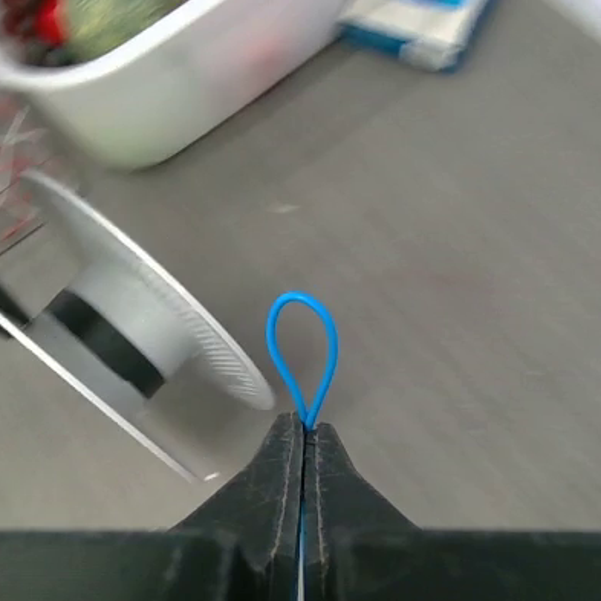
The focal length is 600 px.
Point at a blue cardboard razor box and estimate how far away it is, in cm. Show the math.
Location: (427, 31)
Edge pixels: (341, 32), (476, 32)
Size in the image = 476 − 341 = 135 px
Physical size ≈ 12.4 cm
Distance from the camera = focal length × physical size / size in the image = 600 × 12.4 / 135 = 55.1 cm
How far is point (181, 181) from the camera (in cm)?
55.8
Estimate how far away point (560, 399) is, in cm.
44.9
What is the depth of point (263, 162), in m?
0.55
